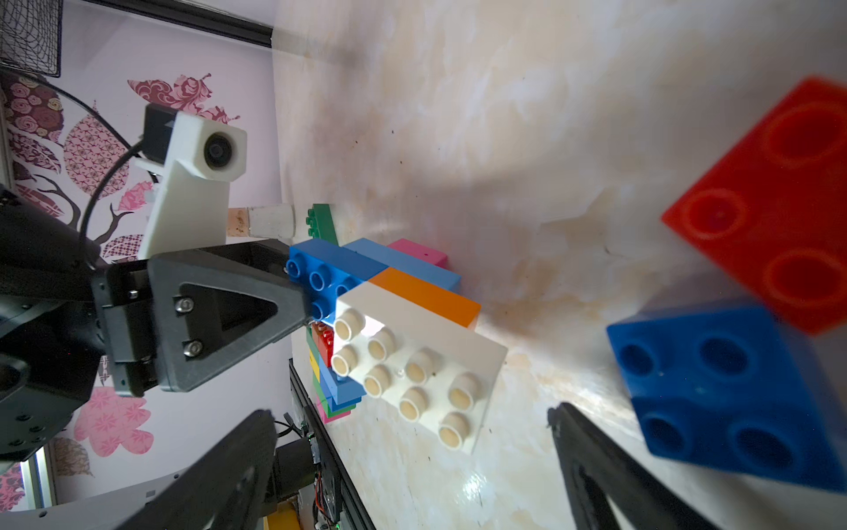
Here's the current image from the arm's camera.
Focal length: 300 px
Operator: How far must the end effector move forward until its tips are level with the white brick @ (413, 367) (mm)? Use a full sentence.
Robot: In the gripper's forward direction, the gap from the tips to the white brick @ (413, 367) measures 13 millimetres.
